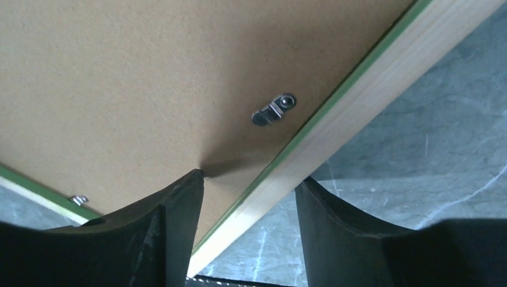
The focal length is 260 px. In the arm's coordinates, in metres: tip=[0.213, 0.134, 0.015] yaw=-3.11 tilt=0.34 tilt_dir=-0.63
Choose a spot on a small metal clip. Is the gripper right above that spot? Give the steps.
Small metal clip: at (269, 113)
Spot straight below the gripper: (248, 174)
Error right in the image ≈ 0.012 m
Error up in the image ≈ 0.044 m
Image right, in the arm's axes = (cos(yaw), sin(yaw)) = (cos(-3.11), sin(-3.11)) = (-1.000, -0.032)
Image up, in the arm's axes = (-sin(yaw), cos(yaw)) = (0.032, -1.000)
Move = error right · image right + error up · image up = 0.012 · (-1.000, -0.032) + 0.044 · (0.032, -1.000) = (-0.011, -0.044) m
Goal = tip + move = (0.213, 0.134) + (-0.011, -0.044) = (0.202, 0.090) m
Length of the move = √((-0.011)² + (-0.044)²) = 0.045 m
Lined up (within 0.02 m)? 0.045 ≥ 0.02, so no
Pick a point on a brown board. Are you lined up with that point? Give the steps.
Brown board: at (138, 78)
Spot straight below the gripper: (248, 174)
Error right in the image ≈ -0.050 m
Error up in the image ≈ 0.056 m
Image right, in the arm's axes = (cos(yaw), sin(yaw)) = (cos(-3.11), sin(-3.11)) = (-1.000, -0.032)
Image up, in the arm's axes = (-sin(yaw), cos(yaw)) = (0.032, -1.000)
Move = error right · image right + error up · image up = -0.050 · (-1.000, -0.032) + 0.056 · (0.032, -1.000) = (0.052, -0.054) m
Goal = tip + move = (0.213, 0.134) + (0.052, -0.054) = (0.265, 0.080) m
Length of the move = √(0.052² + (-0.054)²) = 0.075 m
Lined up (within 0.02 m)? 0.075 ≥ 0.02, so no
